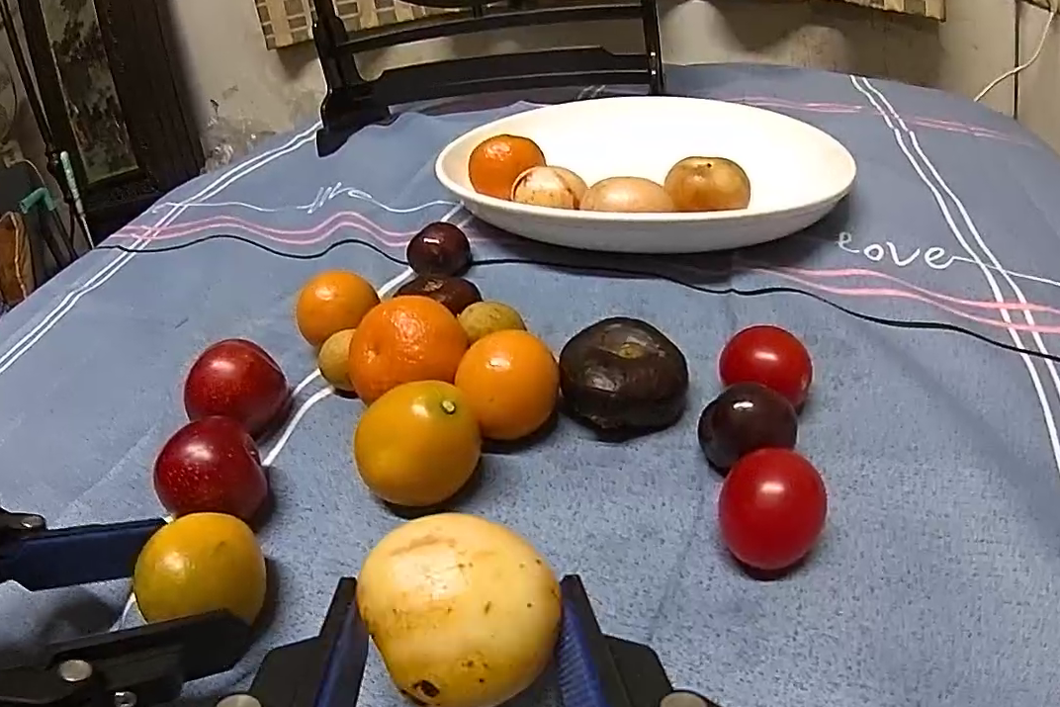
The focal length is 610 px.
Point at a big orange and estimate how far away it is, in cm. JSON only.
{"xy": [408, 340], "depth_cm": 20.4}
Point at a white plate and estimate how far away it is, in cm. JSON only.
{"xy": [798, 171], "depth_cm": 31.6}
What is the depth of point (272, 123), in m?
1.44
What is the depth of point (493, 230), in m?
0.33
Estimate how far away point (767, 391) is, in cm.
16.2
